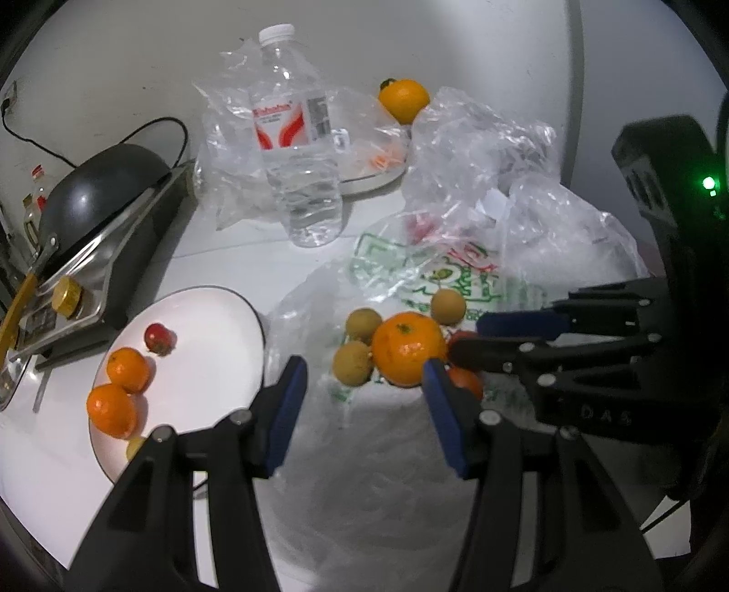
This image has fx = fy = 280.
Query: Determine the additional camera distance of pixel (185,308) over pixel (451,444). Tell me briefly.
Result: Taking pixel (451,444) as the reference, pixel (185,308) is farther away by 13 centimetres.
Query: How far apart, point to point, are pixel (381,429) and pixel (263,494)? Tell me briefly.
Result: The distance separating pixel (381,429) and pixel (263,494) is roughly 8 centimetres.
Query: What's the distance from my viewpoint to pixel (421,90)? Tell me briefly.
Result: Pixel (421,90) lies at roughly 39 centimetres from the camera.
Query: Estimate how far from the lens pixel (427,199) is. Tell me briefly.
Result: Measured from the camera, pixel (427,199) is 23 centimetres away.
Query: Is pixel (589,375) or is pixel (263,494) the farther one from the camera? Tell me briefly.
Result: When pixel (589,375) and pixel (263,494) are compared by camera distance, the farther is pixel (263,494).
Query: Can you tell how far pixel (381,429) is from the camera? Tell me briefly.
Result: Seen from the camera, pixel (381,429) lies at a depth of 15 centimetres.
